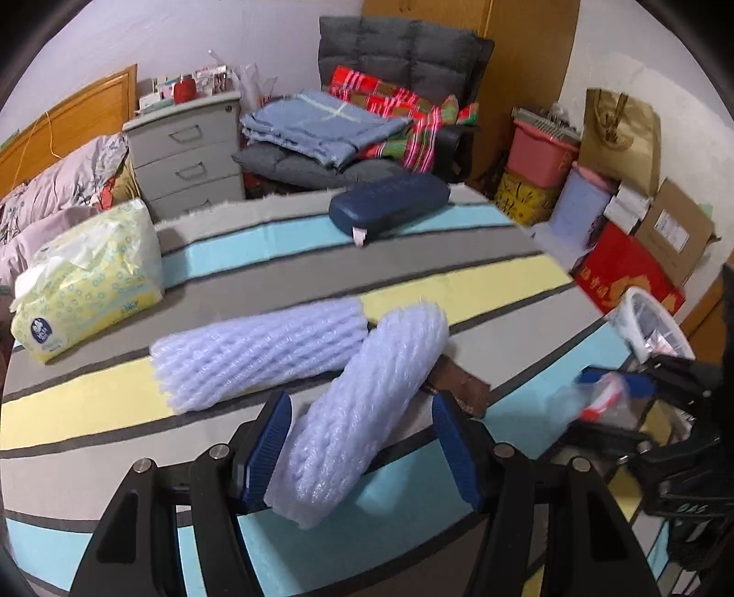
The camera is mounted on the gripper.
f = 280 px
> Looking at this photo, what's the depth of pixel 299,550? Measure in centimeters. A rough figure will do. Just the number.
9
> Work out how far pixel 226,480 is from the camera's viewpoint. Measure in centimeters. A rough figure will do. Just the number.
6
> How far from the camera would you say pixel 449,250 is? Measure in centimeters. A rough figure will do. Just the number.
23
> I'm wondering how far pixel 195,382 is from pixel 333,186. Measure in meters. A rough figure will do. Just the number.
0.44
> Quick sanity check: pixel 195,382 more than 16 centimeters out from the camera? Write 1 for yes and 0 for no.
0
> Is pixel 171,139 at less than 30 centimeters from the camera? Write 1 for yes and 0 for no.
0
